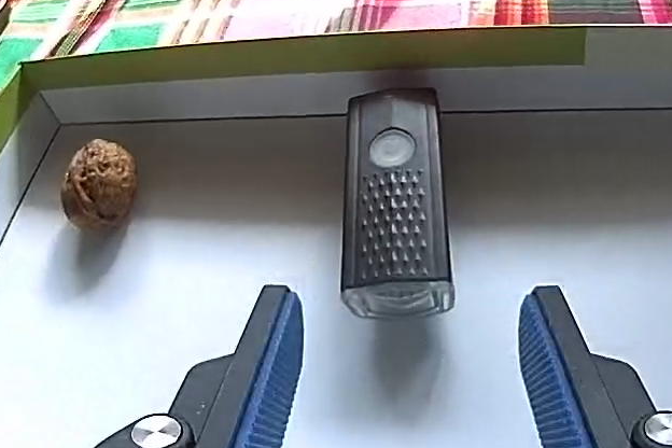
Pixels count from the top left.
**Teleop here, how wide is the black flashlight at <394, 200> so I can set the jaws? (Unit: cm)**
about 2.6 centimeters

